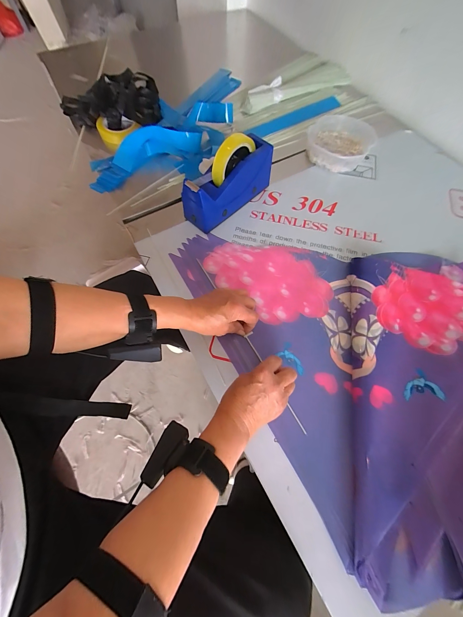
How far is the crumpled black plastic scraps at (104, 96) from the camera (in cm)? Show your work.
Edges: (60, 106), (158, 91)
Actual size ≈ 26.6 cm
Size in the image = √((158 − 60)² + (106 − 91)²) = 99 px
Focal length ≈ 250 px
Depth = focal length × actual size ÷ size in the image = 250 × 26.6 ÷ 99 = 67.2 cm
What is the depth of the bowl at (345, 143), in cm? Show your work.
Edges: (306, 141), (376, 141)
Actual size ≈ 17.4 cm
Size in the image = 376 − 306 = 70 px
Depth = focal length × actual size ÷ size in the image = 250 × 17.4 ÷ 70 = 62.1 cm
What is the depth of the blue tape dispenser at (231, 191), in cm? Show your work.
Edges: (184, 216), (273, 148)
Actual size ≈ 22.6 cm
Size in the image = √((273 − 184)² + (216 − 148)²) = 112 px
Depth = focal length × actual size ÷ size in the image = 250 × 22.6 ÷ 112 = 50.4 cm
